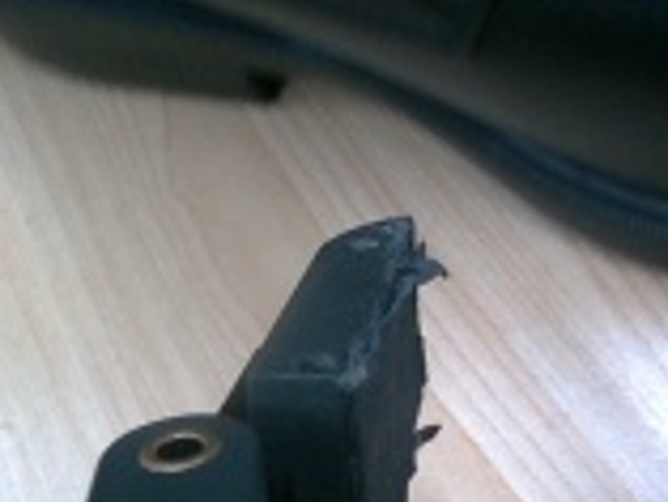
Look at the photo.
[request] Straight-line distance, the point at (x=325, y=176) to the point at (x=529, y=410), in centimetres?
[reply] ~7.0cm
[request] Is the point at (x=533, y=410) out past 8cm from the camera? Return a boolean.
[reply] True
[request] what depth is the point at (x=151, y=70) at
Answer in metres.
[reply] ~0.229m
